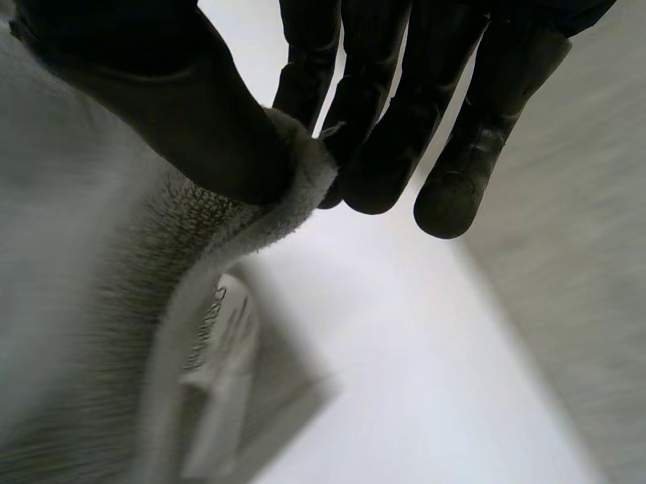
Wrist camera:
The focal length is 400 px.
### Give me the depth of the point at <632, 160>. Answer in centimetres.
48.5 centimetres

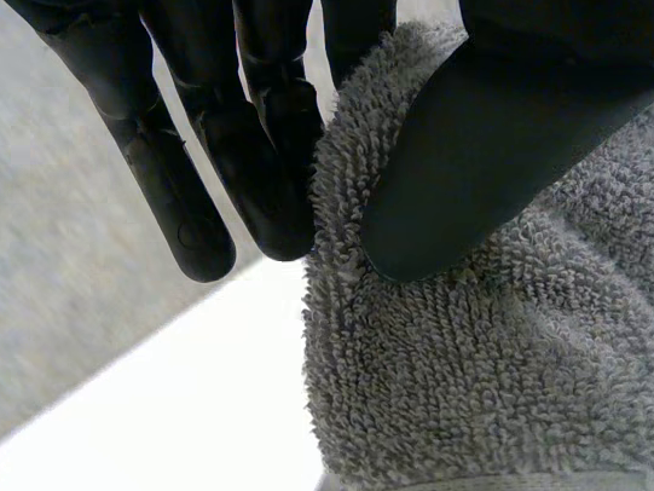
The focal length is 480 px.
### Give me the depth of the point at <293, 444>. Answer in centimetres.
35.8 centimetres

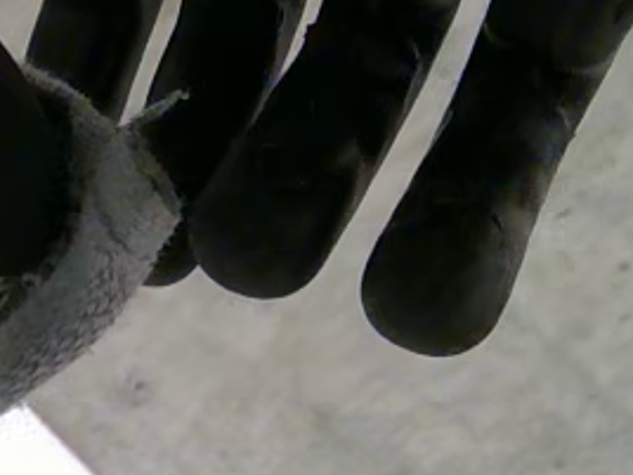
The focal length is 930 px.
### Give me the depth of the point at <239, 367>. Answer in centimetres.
67.7 centimetres

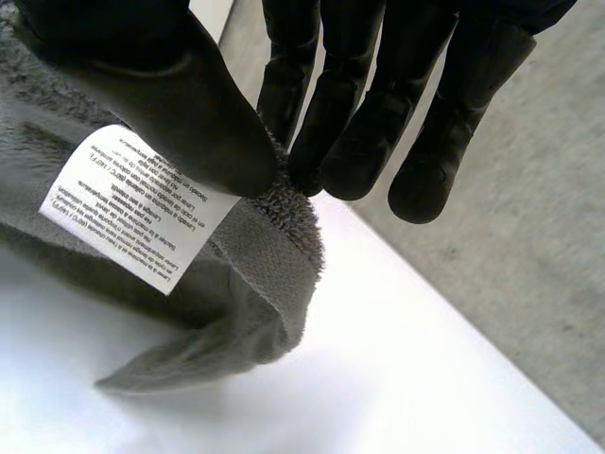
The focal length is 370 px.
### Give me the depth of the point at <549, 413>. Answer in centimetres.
55.6 centimetres

